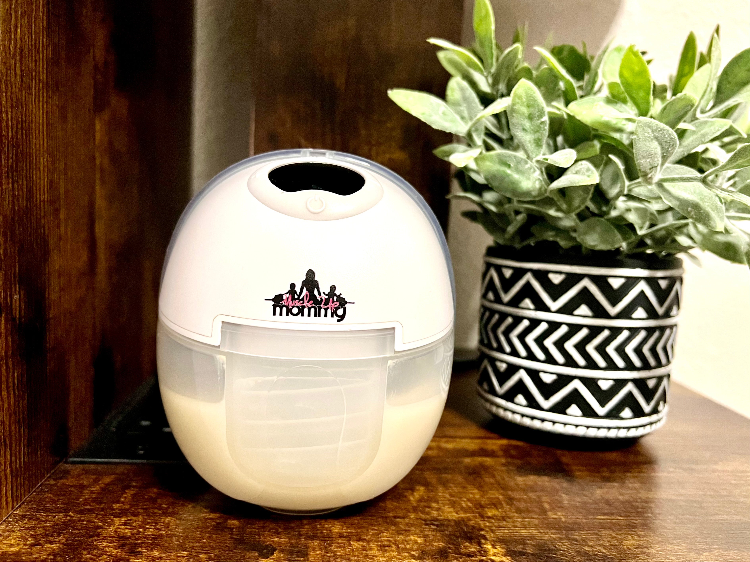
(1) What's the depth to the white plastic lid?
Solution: around 9.3 inches
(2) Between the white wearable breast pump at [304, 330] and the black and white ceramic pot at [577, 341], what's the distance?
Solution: around 5.4 inches
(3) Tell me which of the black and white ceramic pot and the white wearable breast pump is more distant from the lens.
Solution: the black and white ceramic pot
